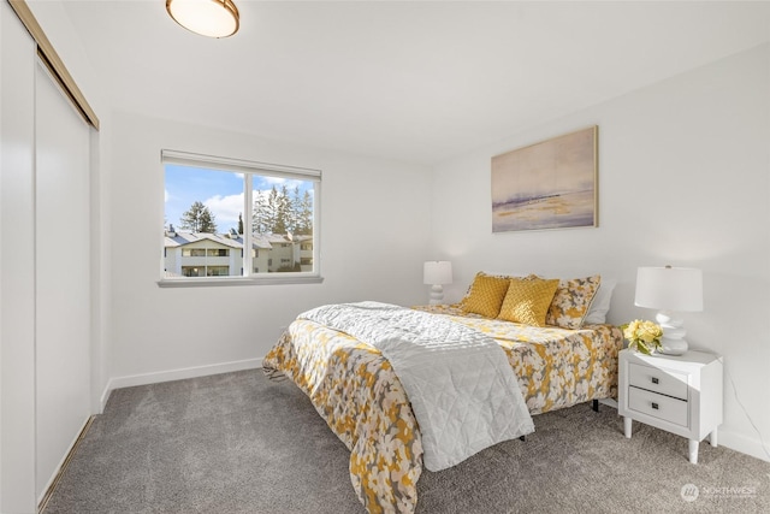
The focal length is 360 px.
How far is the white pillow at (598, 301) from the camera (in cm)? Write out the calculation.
Opposite edges: (612, 279), (593, 324)
True span ≈ 38.2 cm
Span in pixels = √((612 - 593)² + (324 - 279)²) = 49 px
Distance = focal length · true span / span in pixels = 360 · 38.2 / 49 = 280.7 cm
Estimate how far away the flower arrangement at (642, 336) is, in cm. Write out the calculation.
Opposite edges: (623, 334), (662, 334)
True span ≈ 25.2 cm
Span in pixels = 662 - 623 = 39 px
Distance = focal length · true span / span in pixels = 360 · 25.2 / 39 = 232.6 cm
